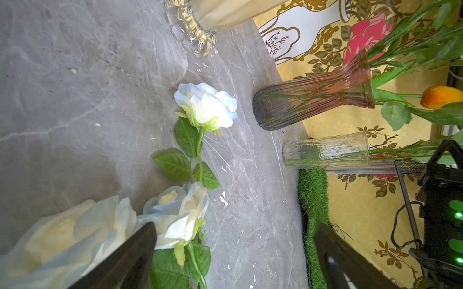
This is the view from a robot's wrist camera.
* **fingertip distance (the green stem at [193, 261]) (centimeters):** 13.4
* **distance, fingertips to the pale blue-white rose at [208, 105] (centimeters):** 14.6
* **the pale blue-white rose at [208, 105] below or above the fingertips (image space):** above
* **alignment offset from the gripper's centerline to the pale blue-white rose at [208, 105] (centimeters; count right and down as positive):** (-3.1, -3.2)
